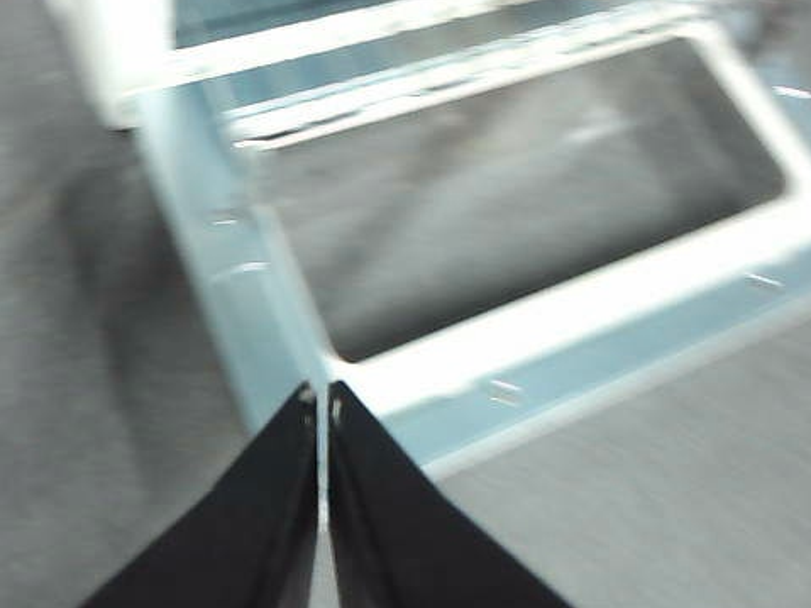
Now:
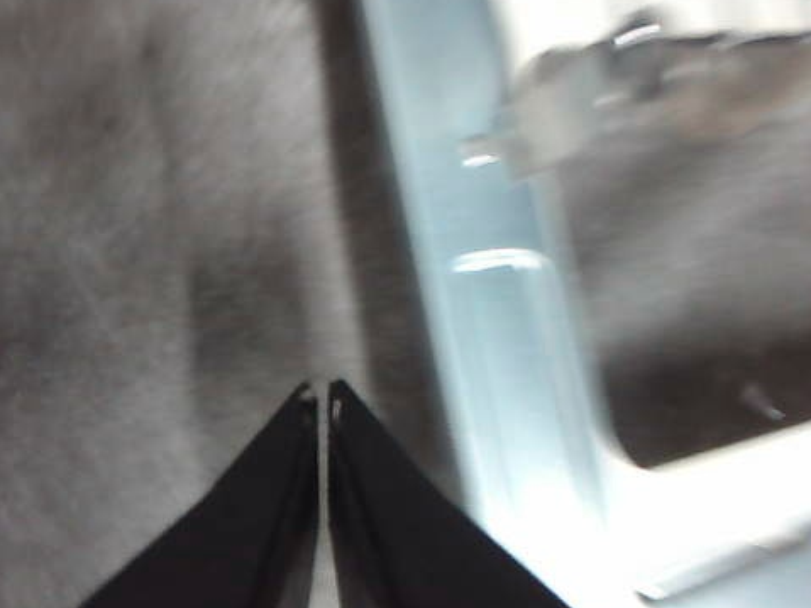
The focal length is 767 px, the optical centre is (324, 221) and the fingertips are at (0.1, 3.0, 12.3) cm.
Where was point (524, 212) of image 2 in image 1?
[255, 244]
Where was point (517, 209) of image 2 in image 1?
[250, 243]
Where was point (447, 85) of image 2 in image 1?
[199, 184]
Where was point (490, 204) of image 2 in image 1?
[232, 242]
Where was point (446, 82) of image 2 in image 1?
[198, 183]
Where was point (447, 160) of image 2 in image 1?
[203, 225]
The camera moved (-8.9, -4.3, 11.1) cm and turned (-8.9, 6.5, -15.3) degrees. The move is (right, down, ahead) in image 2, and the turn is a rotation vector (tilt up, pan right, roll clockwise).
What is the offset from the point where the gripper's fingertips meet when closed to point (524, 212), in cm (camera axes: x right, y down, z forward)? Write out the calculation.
In image 1: (255, 244)
Lens distortion: small
Without the rotation = (255, 244) rotated by (8.9, -6.5, 15.3) degrees = (178, 94)
Parallax in x = 178 - 524 = -346 px
Pixels from centre = 178 - 324 = -146 px
Depth = (focal length × move right - pixels from centre × move ahead) / parallax = (767 × (-8.9) - (-146) × 11.1) / (-346) = (-6826.3 - (-1620.6)) / (-346) = -5205.7 / (-346) = 15.0 cm
Right of the camera = (x - centre x) × depth / focal length = (524 - 324) × 15.0 / 767 = 3.9 cm
Down from the camera = (y - centre y) × depth / focal length = (212 - 221) × 15.0 / 767 = -0.2 cm
From the fingertips = (right, down, depth) - fingertips = (3.9, -0.2, 15.0) - (0.1, 3.0, 12.3) = (3.8, -3.2, 2.7) cm
Would closing now pinch that exact spot? no
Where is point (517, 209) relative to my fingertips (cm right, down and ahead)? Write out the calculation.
In image 1: (250, 243)
Lens distortion: small
Without the rotation = (250, 243) rotated by (8.9, -6.5, 15.3) degrees = (173, 91)
Parallax in x = 173 - 517 = -344 px
Pixels from centre = 173 - 324 = -151 px
Depth = (focal length × move right - pixels from centre × move ahead) / parallax = (767 × (-8.9) - (-151) × 11.1) / (-344) = (-6826.3 - (-1676.1)) / (-344) = -5150.2 / (-344) = 15.0 cm
Right of the camera = (x - centre x) × depth / focal length = (517 - 324) × 15.0 / 767 = 3.8 cm
Down from the camera = (y - centre y) × depth / focal length = (209 - 221) × 15.0 / 767 = -0.2 cm
From the fingertips = (right, down, depth) - fingertips = (3.8, -0.2, 15.0) - (0.1, 3.0, 12.3) = (3.7, -3.2, 2.7) cm
Would closing now pinch that exact spot? no
